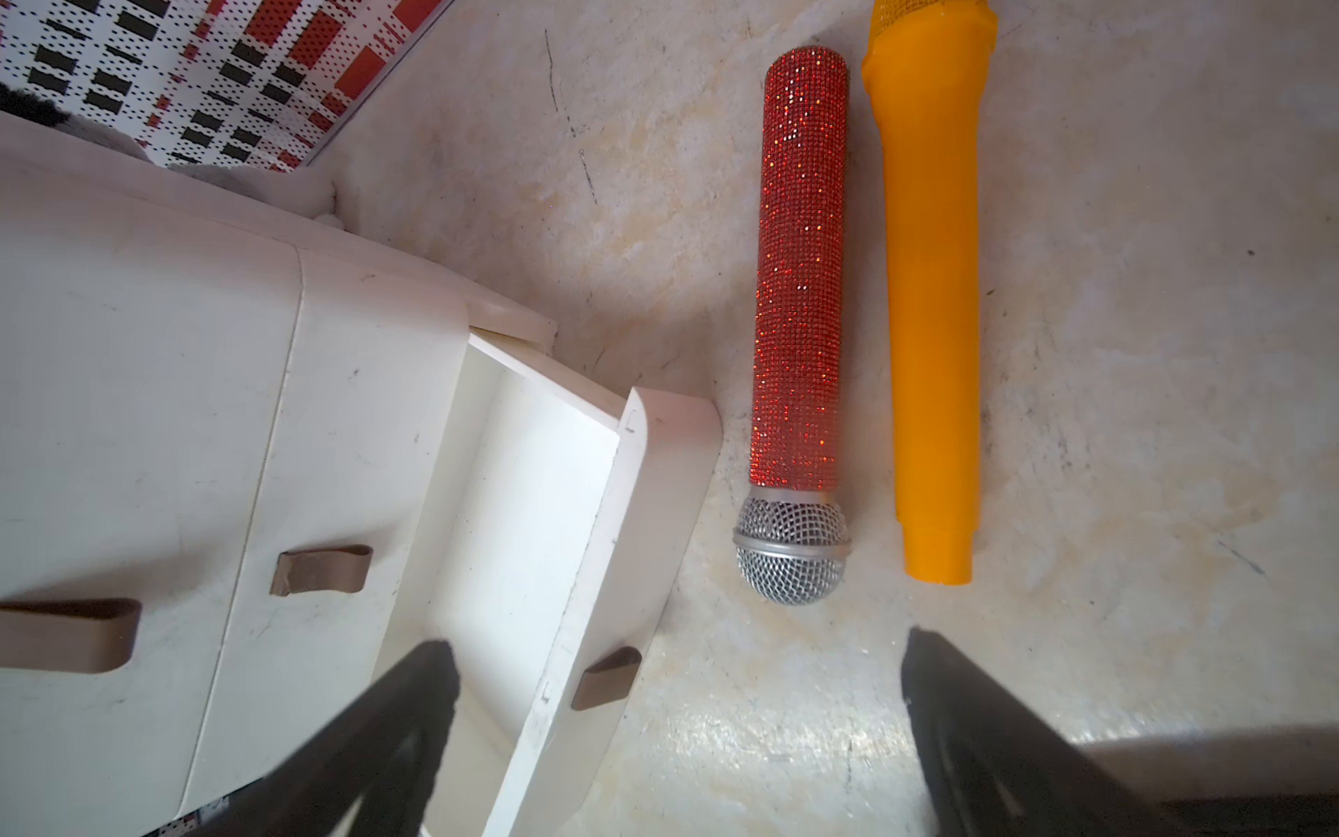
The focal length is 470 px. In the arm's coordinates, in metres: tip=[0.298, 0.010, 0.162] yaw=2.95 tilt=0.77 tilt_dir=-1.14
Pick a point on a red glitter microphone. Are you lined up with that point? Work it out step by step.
Red glitter microphone: pixel (792, 538)
Spot straight below the gripper: (810, 580)
Offset right in the image ≈ -0.006 m
Offset up in the image ≈ 0.015 m
Image right, in the arm's axes = (cos(yaw), sin(yaw)) = (cos(2.95), sin(2.95)) = (-0.982, 0.190)
Image up, in the arm's axes = (-sin(yaw), cos(yaw)) = (-0.190, -0.982)
Move = offset right * image right + offset up * image up = -0.006 * (-0.982, 0.190) + 0.015 * (-0.190, -0.982) = (0.003, -0.016) m
New position = tip + move = (0.298, 0.010) + (0.003, -0.016) = (0.301, -0.006) m
Distance to move = sqrt(0.003^2 + (-0.016)^2) = 0.016 m
Lined up (within 0.02 m)? 0.016 < 0.02, so yes
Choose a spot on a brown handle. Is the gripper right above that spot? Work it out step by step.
Brown handle: pixel (332, 568)
Spot straight below the gripper: (810, 580)
Offset right in the image ≈ -0.194 m
Offset up in the image ≈ -0.001 m
Image right, in the arm's axes = (cos(yaw), sin(yaw)) = (cos(2.95), sin(2.95)) = (-0.982, 0.190)
Image up, in the arm's axes = (-sin(yaw), cos(yaw)) = (-0.190, -0.982)
Move = offset right * image right + offset up * image up = -0.194 * (-0.982, 0.190) + (-0.001) * (-0.190, -0.982) = (0.191, -0.036) m
New position = tip + move = (0.298, 0.010) + (0.191, -0.036) = (0.489, -0.026) m
Distance to move = sqrt(0.191^2 + (-0.036)^2) = 0.194 m
Lined up (within 0.02 m)? 0.194 >= 0.02, so no
